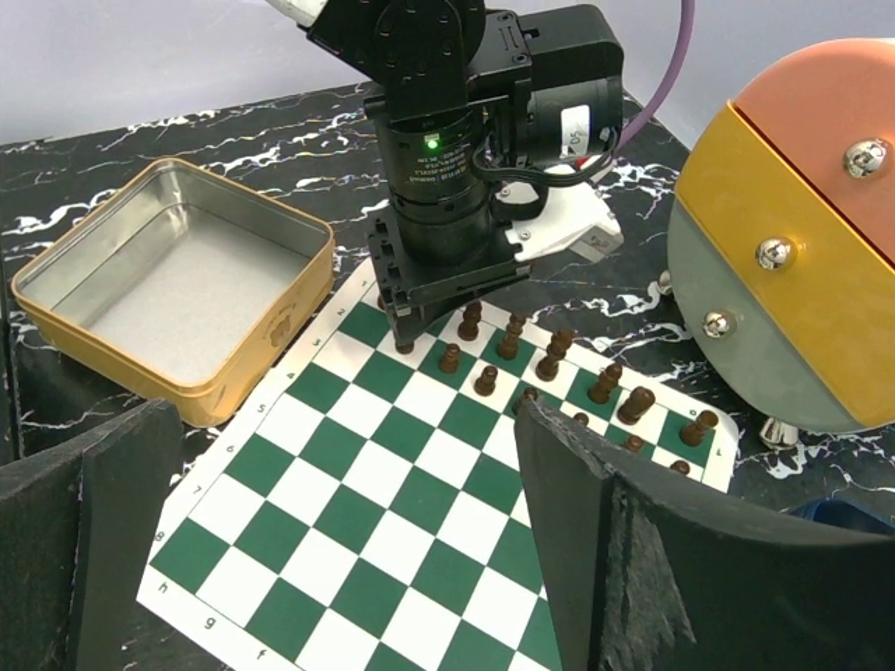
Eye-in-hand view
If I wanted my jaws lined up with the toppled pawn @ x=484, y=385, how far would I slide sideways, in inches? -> Right: 3.7 inches.
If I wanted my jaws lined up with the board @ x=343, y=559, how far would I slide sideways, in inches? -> Left: 0.5 inches.
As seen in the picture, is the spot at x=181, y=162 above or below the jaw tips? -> Above.
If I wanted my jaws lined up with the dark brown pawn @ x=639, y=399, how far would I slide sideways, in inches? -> Right: 7.9 inches.
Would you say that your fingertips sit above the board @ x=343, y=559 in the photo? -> Yes.
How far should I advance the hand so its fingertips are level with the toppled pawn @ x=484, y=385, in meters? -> 0.190 meters.
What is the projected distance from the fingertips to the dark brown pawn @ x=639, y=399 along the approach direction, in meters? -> 0.165 meters.
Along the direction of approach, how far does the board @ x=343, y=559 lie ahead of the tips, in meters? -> 0.061 meters.
